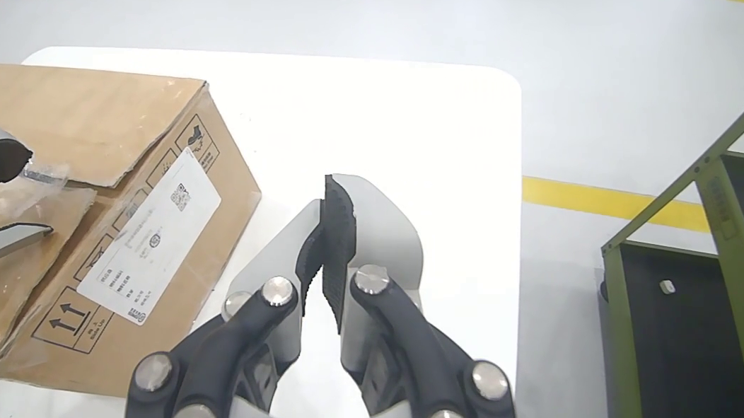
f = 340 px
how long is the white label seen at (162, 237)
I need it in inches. Roughly 5.0 inches at its longest.
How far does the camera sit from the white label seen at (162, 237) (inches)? The camera is 10.7 inches from the white label seen at (162, 237).
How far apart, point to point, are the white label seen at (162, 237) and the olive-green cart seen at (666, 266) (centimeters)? Somewhere around 102.8 centimeters.
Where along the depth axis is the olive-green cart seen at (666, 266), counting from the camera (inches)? Looks like 28.8 inches.
